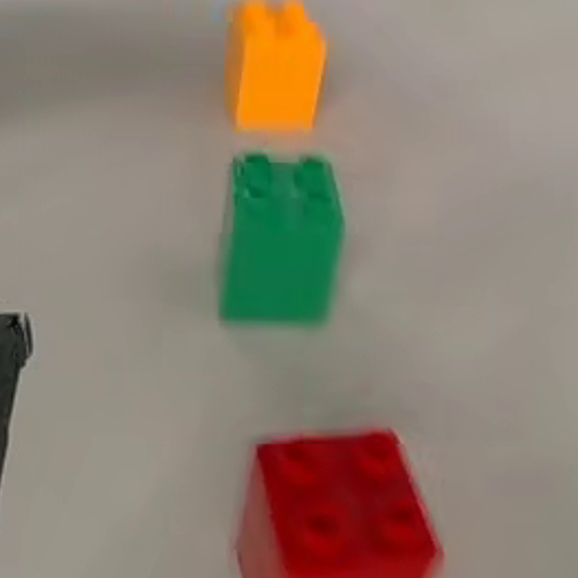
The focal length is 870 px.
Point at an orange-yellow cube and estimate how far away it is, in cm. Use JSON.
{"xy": [275, 62], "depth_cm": 31.8}
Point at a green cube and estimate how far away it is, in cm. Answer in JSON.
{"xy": [280, 238], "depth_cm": 23.4}
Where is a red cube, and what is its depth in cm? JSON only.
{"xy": [337, 548], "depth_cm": 15.7}
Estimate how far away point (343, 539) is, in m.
0.159
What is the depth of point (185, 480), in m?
0.209
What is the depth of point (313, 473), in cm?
16.8
